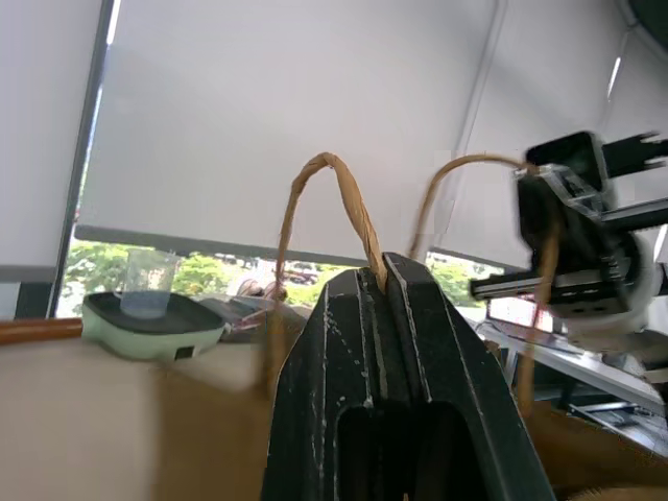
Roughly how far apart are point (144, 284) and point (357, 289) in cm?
58.4

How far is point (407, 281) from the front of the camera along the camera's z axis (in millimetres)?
77

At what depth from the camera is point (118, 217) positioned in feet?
2.53

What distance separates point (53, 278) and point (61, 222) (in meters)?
0.09

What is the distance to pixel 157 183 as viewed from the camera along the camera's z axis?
80.7cm

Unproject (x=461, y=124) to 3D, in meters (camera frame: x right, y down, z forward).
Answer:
(0.443, -0.443, 1.441)

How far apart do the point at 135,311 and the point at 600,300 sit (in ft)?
1.87

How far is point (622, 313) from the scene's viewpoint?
0.22 metres

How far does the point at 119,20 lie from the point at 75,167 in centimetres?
26.8

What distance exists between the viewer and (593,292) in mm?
206

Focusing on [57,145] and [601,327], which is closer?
[601,327]

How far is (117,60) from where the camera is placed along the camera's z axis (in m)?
0.72

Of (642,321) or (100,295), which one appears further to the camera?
(100,295)

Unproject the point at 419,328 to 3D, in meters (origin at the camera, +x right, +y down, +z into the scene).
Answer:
(0.013, 0.012, 0.066)

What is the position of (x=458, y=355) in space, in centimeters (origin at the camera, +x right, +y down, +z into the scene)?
(1.9, 1.6, 6.2)

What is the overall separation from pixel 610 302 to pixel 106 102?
796 millimetres

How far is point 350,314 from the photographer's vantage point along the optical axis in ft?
0.23

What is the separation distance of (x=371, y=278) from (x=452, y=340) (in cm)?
2.6

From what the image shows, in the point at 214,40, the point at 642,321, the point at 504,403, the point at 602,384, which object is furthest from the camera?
the point at 602,384

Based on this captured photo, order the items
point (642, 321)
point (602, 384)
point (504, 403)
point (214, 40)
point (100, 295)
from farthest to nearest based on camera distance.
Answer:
point (602, 384)
point (214, 40)
point (100, 295)
point (642, 321)
point (504, 403)

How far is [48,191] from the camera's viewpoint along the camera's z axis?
66.8 cm

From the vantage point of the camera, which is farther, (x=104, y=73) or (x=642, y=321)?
(x=104, y=73)

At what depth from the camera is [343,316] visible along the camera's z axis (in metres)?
0.07
